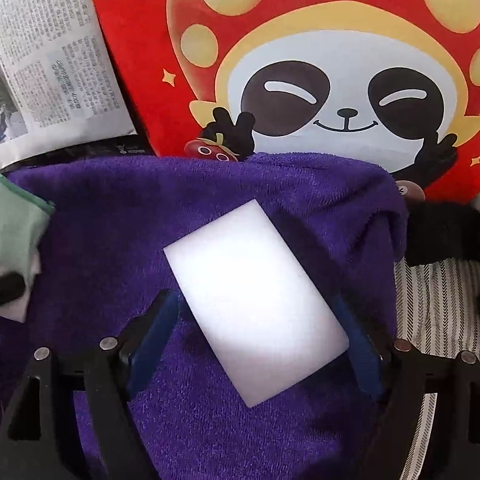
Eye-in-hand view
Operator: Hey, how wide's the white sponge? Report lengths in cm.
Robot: 4.9
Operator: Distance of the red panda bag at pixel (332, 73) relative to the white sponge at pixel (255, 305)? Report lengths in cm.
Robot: 9.8
